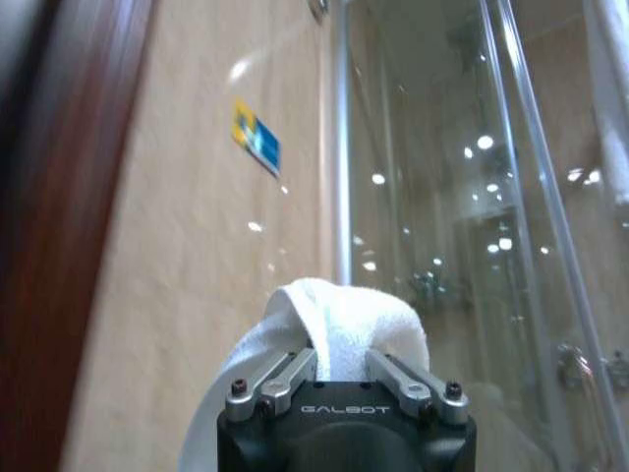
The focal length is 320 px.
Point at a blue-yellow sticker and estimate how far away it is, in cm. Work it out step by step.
Location: (250, 133)
Edges: (234, 116), (279, 164)
Span in pixels = sqrt((279 - 234)**2 + (164 - 116)**2) = 66 px
Real span ~ 11.0 cm
Depth = focal length * real span / span in pixels = 320 * 11.0 / 66 = 53.3 cm
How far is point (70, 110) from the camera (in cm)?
31.1
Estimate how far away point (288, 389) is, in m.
0.120
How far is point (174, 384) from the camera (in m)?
0.366
